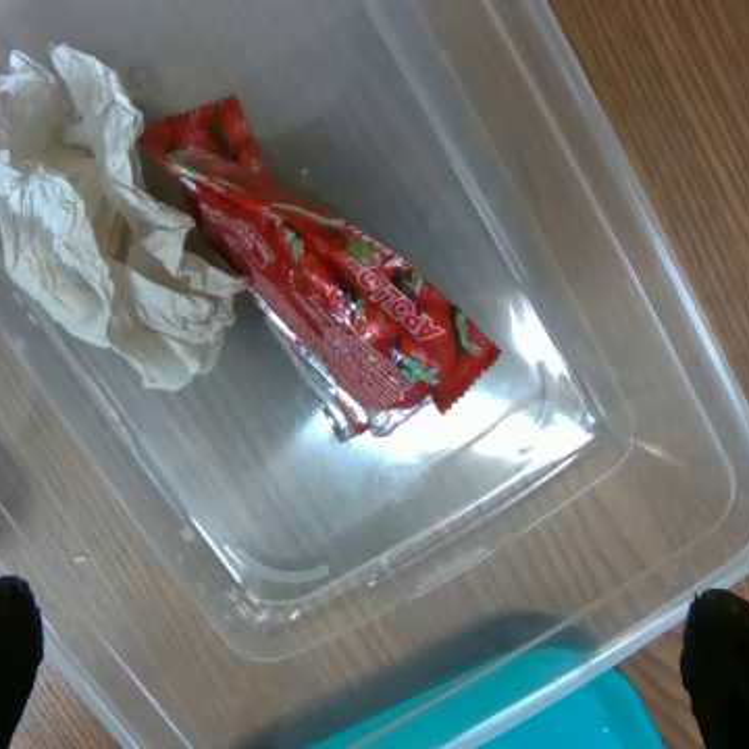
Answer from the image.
1. hand lined up w/ the red wrapper at pixel [392, 350] to within 4.3 centimeters? Answer yes or no.
yes
2. How far should I advance the hand so its fingertips are level with the red wrapper at pixel [392, 350]? (in cm)
13 centimeters
